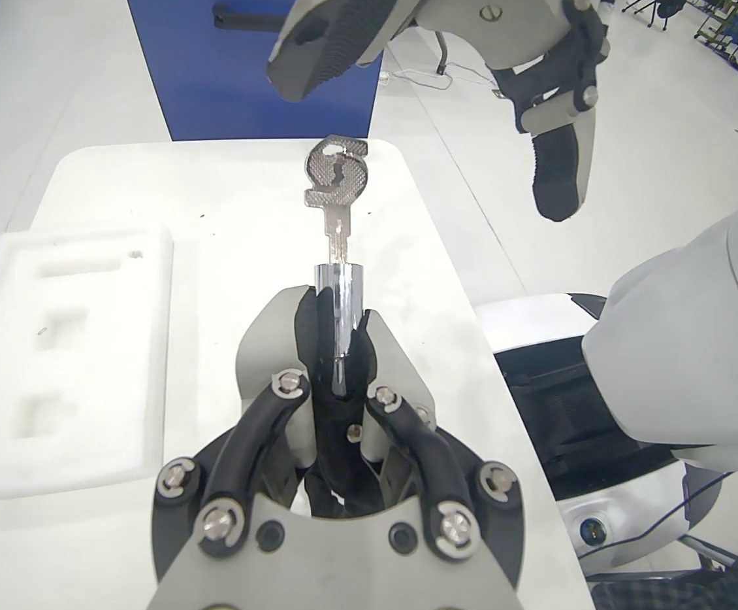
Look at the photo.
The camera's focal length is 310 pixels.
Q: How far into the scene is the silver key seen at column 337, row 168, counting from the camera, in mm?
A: 115 millimetres.
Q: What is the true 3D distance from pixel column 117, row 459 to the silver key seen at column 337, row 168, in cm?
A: 29.6 centimetres.
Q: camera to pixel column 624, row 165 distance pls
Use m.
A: 2.062 metres.
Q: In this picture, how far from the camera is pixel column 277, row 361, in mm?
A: 92 millimetres.
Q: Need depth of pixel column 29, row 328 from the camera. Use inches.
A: 11.0 inches.
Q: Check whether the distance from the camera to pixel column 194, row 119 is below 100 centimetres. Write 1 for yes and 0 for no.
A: 1
